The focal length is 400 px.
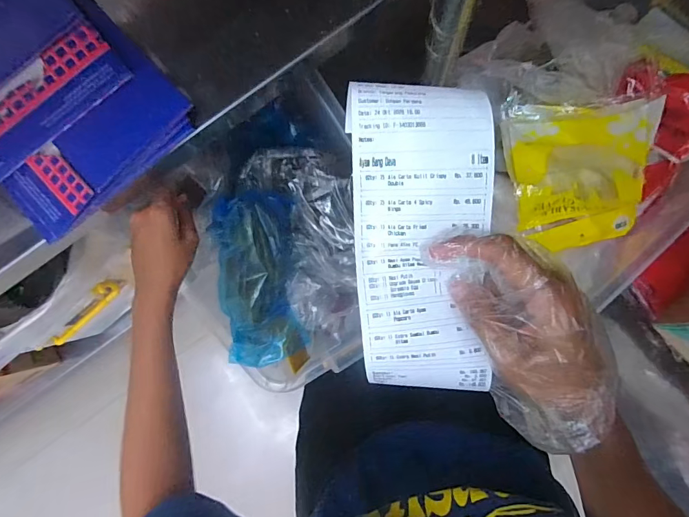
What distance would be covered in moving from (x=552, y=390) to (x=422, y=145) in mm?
151

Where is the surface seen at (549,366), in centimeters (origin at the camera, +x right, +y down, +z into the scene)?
(11.0, 5.8, 21.2)

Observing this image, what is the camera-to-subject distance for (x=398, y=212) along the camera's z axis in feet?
0.761

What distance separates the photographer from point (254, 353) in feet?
1.637

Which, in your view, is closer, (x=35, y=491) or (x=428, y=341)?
(x=428, y=341)

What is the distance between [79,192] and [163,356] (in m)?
0.166

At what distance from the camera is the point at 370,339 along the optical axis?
24.3 cm

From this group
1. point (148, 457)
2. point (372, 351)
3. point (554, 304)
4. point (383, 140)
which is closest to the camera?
point (554, 304)

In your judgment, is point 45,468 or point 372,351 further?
point 45,468

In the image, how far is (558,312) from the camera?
0.203 metres

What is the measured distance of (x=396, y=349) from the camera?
9.67 inches

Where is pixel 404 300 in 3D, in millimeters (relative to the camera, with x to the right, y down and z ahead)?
(37, 26, 243)

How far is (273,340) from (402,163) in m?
0.334

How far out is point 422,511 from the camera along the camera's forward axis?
356mm

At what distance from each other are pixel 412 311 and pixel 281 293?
28.1cm

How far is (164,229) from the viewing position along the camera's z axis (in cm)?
39.5

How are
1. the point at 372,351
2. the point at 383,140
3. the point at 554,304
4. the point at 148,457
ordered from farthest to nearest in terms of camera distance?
the point at 148,457
the point at 372,351
the point at 383,140
the point at 554,304

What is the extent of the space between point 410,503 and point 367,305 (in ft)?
0.790

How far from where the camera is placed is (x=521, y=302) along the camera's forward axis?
0.210m

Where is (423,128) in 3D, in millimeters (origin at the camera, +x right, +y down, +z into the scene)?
(44, -72, 219)

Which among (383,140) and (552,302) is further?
(383,140)

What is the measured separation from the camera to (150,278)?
1.281 feet

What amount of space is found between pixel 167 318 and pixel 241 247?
127mm
